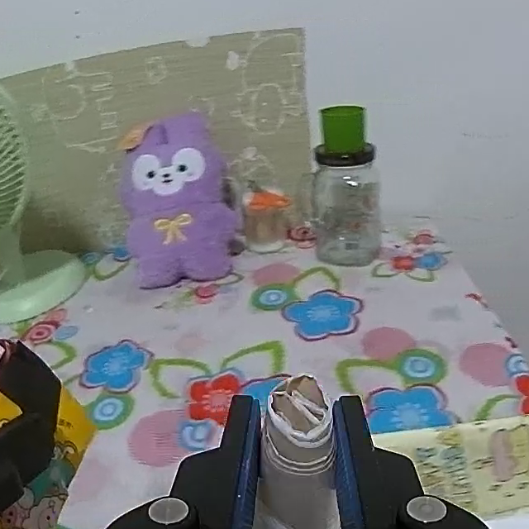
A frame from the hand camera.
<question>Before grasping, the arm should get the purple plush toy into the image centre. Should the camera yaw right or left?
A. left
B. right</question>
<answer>A</answer>
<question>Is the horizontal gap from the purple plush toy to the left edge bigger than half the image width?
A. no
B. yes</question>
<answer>A</answer>
